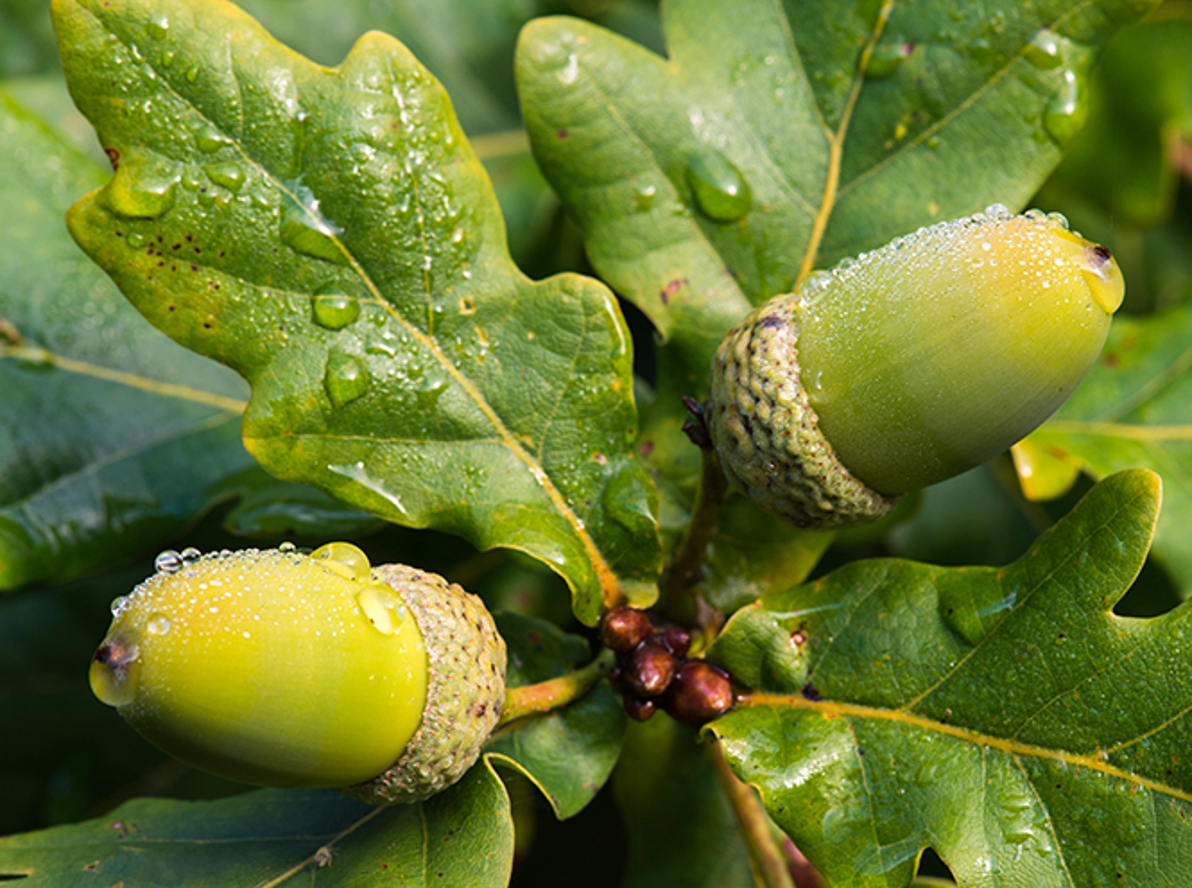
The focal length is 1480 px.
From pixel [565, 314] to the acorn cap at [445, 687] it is 3.0 centimeters.
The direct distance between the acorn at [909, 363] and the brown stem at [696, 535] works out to 2.7 centimeters.
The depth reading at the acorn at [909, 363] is 9.2 centimeters.
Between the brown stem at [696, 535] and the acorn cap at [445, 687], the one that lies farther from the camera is the brown stem.
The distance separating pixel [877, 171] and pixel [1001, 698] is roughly 4.5 centimeters.
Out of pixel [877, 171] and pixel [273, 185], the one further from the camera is pixel [877, 171].
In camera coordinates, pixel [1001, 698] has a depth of 10.0 centimeters.
